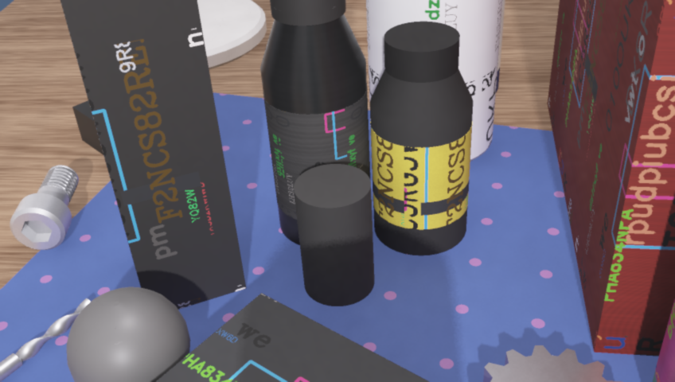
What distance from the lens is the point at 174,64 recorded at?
255mm

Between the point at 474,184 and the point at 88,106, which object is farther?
the point at 88,106

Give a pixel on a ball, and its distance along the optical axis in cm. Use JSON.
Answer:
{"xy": [126, 337], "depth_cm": 24.8}

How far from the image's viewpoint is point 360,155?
0.322 metres

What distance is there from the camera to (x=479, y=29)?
1.131 ft

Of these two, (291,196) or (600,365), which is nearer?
(600,365)

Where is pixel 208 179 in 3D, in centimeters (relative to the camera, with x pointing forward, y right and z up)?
(28.4, -4.9, 0.4)

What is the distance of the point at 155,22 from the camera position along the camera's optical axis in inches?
9.65

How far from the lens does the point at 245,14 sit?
21.48 inches

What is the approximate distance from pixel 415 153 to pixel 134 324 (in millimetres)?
127

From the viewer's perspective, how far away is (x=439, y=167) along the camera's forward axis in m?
0.306

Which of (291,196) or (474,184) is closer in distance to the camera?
(291,196)

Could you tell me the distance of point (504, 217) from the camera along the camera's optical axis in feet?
1.154

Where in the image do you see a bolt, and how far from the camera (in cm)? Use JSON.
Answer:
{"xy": [46, 211], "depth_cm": 33.8}

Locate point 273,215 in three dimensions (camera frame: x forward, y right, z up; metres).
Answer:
(0.364, -0.031, -0.012)

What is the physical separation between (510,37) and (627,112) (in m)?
0.293

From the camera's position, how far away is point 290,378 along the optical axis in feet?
0.793

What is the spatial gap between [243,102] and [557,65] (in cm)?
18.8

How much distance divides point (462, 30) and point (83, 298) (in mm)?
207
